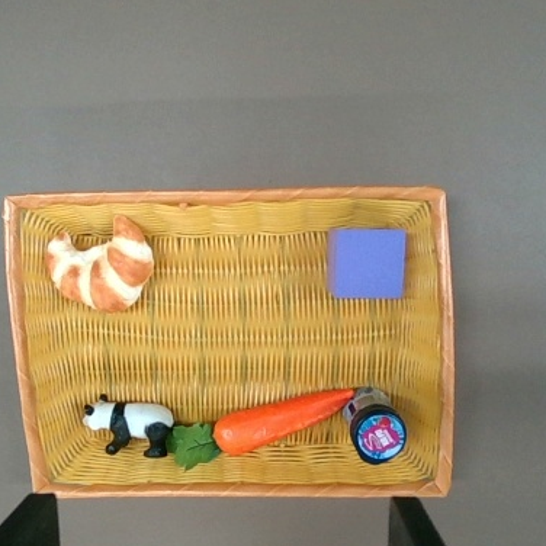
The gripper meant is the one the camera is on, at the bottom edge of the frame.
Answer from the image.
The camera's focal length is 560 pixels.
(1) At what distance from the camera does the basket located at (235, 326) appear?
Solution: Approximately 22.3in.
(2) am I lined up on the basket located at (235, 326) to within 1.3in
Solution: Yes.
